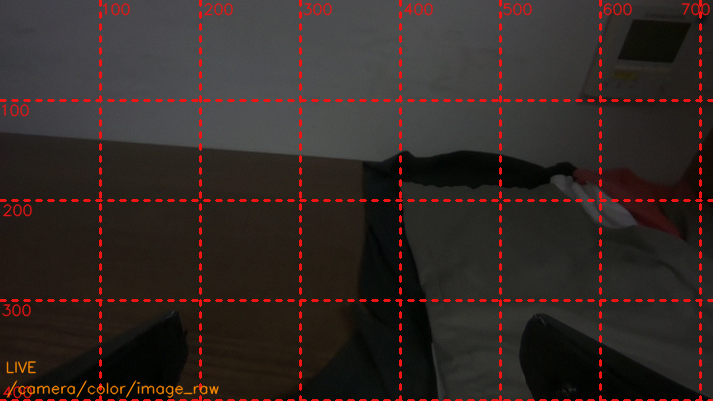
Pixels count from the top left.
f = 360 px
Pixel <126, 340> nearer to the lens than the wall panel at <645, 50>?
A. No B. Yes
B
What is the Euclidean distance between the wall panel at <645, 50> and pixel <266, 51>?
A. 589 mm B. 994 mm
A
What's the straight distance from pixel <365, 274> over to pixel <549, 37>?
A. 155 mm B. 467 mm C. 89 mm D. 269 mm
B
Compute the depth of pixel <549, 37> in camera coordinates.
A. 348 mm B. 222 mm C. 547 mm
C
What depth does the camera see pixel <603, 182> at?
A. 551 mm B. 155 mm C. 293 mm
A
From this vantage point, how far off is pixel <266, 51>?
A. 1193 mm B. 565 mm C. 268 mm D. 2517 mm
B
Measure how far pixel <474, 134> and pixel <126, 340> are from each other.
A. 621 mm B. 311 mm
A
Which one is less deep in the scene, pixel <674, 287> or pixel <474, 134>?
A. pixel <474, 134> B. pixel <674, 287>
B
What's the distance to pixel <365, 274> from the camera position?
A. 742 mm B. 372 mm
B
